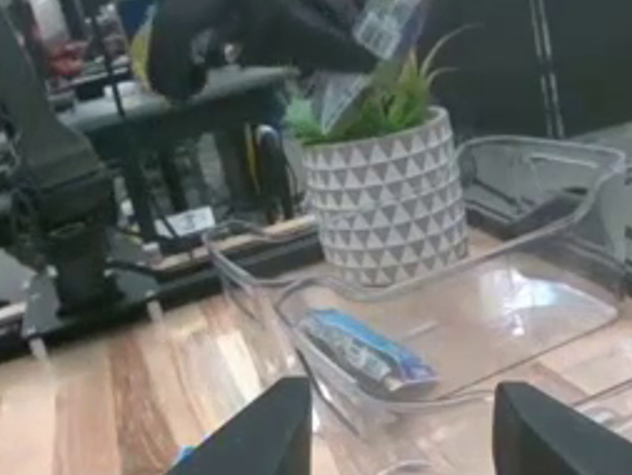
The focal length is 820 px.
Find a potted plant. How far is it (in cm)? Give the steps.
Position in the image: (383, 186)
Edges: (306, 185), (455, 152)
Size in the image = sqrt((455 - 306)^2 + (185 - 152)^2) = 153 px
True size ≈ 12.9 cm
Distance = focal length * true size / size in the image = 820 * 12.9 / 153 = 69.1 cm
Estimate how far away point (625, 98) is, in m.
4.13
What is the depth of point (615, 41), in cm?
405.4
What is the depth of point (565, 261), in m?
0.63
